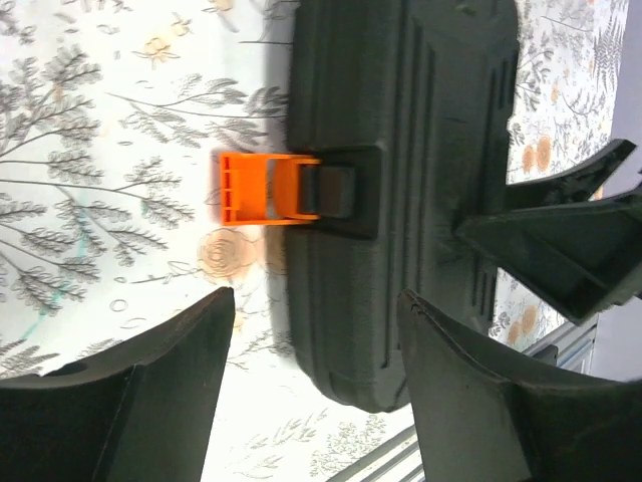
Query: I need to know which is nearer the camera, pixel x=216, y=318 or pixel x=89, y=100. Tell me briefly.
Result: Pixel x=216, y=318.
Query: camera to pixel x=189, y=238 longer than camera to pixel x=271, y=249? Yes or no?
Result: no
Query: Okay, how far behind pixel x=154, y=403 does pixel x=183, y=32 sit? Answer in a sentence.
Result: I'd say 0.097m.
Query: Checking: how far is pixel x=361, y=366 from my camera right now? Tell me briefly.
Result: 0.195m, roughly.
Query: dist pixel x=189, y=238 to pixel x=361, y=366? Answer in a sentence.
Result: That's roughly 0.106m.
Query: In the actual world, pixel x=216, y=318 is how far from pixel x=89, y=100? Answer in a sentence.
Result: They're about 0.107m apart.
